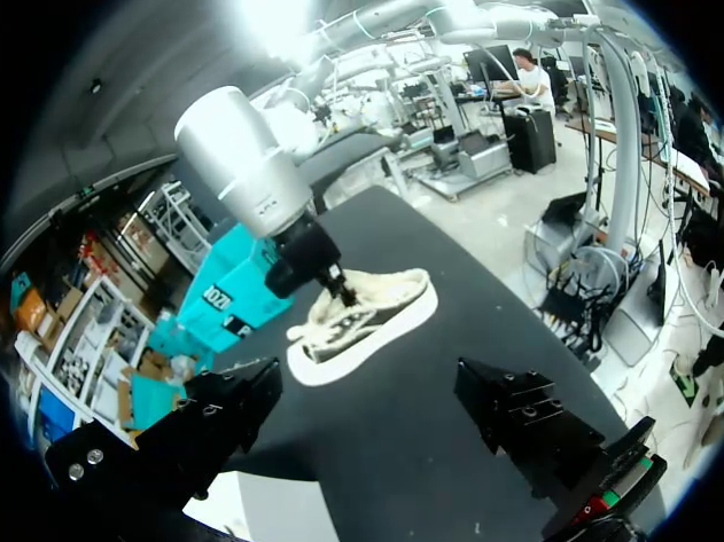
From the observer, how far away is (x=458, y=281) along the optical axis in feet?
1.264

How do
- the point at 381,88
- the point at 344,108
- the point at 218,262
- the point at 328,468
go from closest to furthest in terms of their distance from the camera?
the point at 328,468, the point at 218,262, the point at 381,88, the point at 344,108

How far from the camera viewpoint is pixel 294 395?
14.44 inches

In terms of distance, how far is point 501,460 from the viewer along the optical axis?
6.74 inches

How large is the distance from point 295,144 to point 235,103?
126 millimetres

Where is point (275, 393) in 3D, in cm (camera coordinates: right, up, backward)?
(-4.1, -5.8, -9.9)

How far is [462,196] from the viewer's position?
72.22 inches

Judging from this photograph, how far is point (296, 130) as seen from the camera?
298mm

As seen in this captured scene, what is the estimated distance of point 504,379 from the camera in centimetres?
7.0

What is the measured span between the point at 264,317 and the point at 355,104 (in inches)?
204.90

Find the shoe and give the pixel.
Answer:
(360, 329)

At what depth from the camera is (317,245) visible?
297 millimetres

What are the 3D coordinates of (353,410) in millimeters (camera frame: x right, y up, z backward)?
(-12, -199, -306)

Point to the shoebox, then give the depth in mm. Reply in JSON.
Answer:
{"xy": [223, 293], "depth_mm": 475}

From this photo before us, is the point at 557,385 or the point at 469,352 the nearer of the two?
the point at 557,385

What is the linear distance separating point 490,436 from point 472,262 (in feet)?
1.233

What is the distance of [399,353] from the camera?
341mm

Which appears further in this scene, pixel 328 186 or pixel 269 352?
pixel 328 186

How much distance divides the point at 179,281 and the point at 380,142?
13.681 feet
